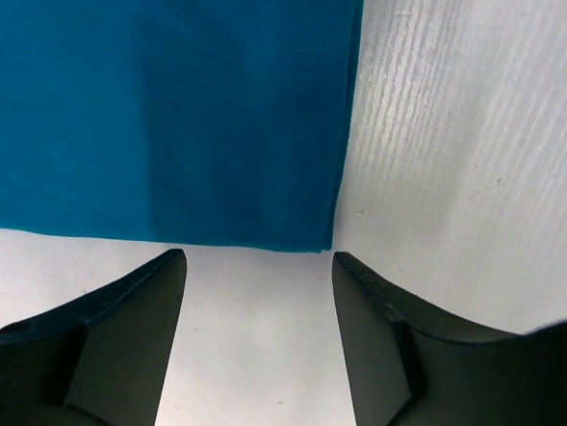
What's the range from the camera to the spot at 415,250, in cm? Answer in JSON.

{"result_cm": 16.3}

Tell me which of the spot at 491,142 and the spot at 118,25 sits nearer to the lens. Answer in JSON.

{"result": "spot at 118,25"}

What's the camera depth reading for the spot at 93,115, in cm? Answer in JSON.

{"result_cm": 13.1}

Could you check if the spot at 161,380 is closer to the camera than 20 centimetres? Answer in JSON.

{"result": true}

